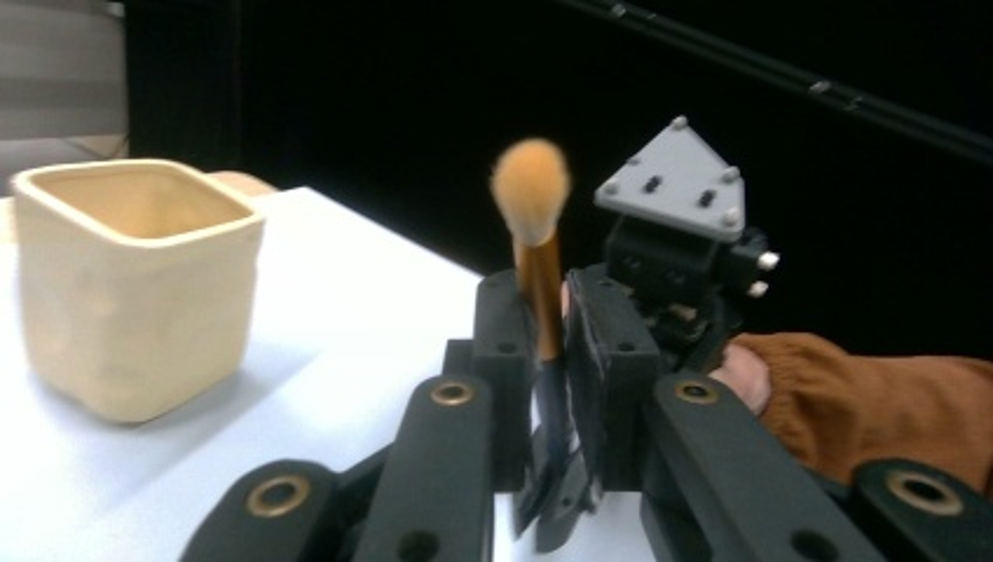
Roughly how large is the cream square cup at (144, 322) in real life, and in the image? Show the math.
True size ≈ 13.5 cm
Opposite edges: (135, 161), (150, 418)
Size in the image = √((150 - 135)² + (418 - 161)²) = 257 px
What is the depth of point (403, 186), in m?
1.220
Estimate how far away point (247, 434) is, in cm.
27.9
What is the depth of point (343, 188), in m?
1.283
